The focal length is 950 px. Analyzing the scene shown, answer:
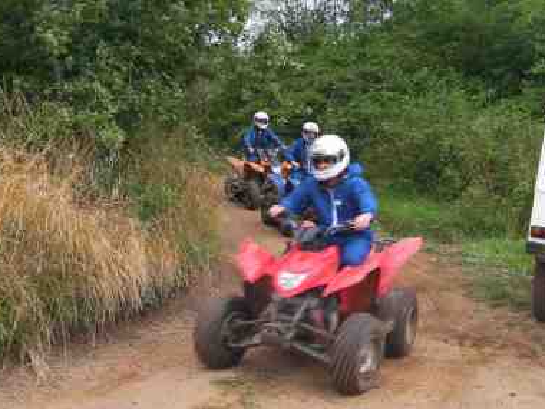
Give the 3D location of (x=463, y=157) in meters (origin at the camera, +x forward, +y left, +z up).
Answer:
(16.67, -3.39, 0.84)

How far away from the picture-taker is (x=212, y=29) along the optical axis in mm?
9932

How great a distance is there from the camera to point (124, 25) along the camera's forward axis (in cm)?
920

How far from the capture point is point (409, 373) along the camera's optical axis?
22.9 feet

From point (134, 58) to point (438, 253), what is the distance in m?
5.31

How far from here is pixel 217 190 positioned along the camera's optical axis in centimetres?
1066

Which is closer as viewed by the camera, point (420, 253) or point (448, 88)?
point (420, 253)

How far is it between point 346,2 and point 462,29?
3813mm

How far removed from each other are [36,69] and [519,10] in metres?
13.7

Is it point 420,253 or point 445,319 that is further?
point 420,253

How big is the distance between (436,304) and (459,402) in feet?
10.6

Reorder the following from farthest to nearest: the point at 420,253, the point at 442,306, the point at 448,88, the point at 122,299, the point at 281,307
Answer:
the point at 448,88, the point at 420,253, the point at 442,306, the point at 122,299, the point at 281,307

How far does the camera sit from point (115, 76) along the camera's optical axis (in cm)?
890

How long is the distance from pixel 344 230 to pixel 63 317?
2.31 m

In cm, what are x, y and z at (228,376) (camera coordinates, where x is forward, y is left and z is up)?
(667, 31, -121)

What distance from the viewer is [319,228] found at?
6884mm

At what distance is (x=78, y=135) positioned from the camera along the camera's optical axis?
8.65 meters

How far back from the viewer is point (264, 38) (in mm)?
10411

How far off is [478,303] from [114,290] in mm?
3899

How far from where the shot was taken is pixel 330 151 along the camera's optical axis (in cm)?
682

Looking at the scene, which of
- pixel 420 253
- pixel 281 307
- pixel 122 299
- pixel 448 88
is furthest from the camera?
pixel 448 88

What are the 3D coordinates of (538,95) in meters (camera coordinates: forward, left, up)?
(18.83, -5.33, 2.19)

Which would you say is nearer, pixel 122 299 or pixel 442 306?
pixel 122 299
